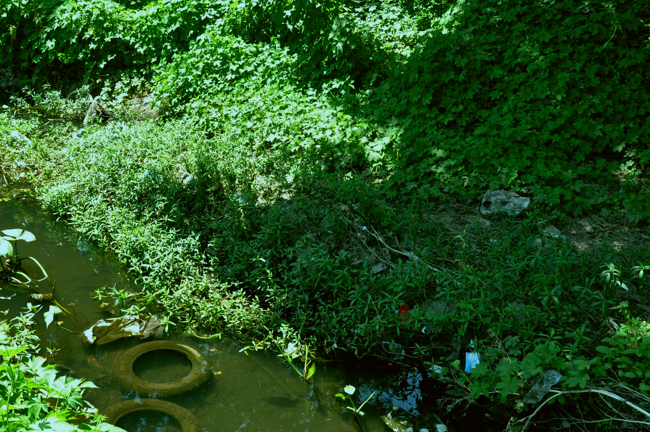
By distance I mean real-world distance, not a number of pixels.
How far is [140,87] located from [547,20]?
630 cm

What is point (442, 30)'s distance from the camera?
6.88 meters

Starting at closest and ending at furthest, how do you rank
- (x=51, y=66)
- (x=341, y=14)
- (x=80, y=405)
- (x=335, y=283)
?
(x=80, y=405) < (x=335, y=283) < (x=341, y=14) < (x=51, y=66)

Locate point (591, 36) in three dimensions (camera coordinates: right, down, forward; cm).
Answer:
(305, -206, 623)

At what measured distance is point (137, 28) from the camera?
8.88 meters

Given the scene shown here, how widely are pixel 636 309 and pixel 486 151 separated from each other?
7.20ft

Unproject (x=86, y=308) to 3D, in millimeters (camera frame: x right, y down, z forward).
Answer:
(-2215, 857, 4653)

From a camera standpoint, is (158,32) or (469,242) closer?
(469,242)

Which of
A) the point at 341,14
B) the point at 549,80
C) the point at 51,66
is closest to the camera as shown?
the point at 549,80

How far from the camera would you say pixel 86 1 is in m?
9.33

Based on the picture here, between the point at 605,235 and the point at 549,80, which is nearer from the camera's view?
the point at 605,235

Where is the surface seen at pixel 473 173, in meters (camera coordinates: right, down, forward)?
(1.59, -0.46, 5.74)

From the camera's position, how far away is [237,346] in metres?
4.42

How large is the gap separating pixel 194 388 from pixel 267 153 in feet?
10.6

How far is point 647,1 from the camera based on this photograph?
6350mm

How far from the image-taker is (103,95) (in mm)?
8639

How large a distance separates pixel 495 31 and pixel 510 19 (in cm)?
22

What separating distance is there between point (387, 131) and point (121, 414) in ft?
14.0

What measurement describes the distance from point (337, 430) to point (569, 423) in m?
1.62

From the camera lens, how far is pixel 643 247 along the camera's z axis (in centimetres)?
490

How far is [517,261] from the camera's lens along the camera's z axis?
4669mm

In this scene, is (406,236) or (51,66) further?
(51,66)

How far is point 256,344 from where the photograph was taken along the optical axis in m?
4.37
